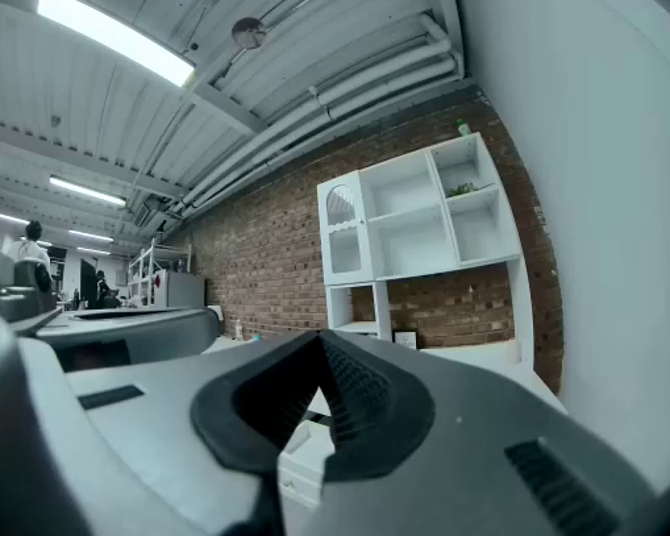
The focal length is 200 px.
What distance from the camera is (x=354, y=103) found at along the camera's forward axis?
3.723 ft

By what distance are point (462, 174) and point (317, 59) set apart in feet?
4.519

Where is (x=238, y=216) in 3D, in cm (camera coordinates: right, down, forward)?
(-115.3, -59.3, 217.0)

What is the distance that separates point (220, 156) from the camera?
1.980 meters

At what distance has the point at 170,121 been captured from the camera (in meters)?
1.287

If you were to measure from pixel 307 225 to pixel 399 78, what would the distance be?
132.3 centimetres

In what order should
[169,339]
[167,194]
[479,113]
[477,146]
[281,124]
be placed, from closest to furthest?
1. [169,339]
2. [477,146]
3. [479,113]
4. [281,124]
5. [167,194]

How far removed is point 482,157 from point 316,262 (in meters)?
1.301

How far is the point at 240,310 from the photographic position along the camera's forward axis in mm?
2030

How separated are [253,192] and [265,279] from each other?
3.377 feet

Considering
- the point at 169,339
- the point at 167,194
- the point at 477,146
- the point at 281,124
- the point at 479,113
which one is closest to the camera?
the point at 169,339

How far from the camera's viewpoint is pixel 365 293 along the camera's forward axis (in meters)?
1.367

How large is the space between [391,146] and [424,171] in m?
0.392

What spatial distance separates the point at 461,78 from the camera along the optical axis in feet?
2.885

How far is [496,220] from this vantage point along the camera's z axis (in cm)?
86.6

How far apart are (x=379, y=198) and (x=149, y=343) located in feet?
4.426

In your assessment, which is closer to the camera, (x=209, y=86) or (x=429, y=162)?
(x=429, y=162)

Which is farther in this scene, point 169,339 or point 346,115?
point 346,115

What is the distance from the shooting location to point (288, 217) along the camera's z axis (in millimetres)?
1751

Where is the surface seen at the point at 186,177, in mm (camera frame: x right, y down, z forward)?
(-2179, -1262, 2264)

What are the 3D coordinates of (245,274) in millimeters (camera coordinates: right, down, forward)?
(-952, 88, 2021)

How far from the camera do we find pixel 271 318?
179.1 cm
